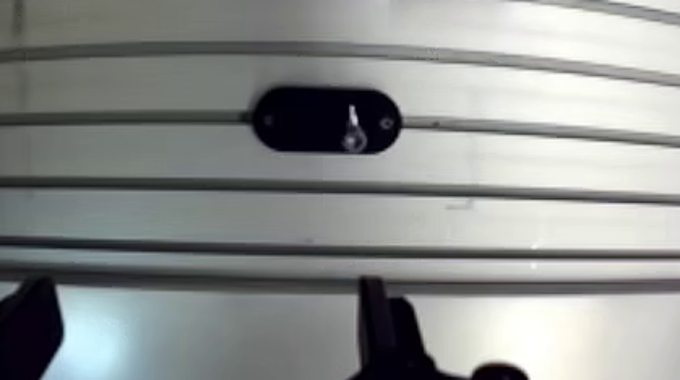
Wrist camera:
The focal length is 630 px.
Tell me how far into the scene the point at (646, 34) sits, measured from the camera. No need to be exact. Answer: About 44 cm.
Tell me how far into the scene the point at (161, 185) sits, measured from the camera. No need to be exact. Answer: About 45 cm.
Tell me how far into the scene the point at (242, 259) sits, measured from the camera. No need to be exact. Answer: About 47 cm.
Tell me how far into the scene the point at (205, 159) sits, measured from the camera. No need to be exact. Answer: About 45 cm.
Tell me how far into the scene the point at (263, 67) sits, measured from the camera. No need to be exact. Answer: About 43 cm.
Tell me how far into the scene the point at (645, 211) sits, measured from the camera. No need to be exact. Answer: About 48 cm.
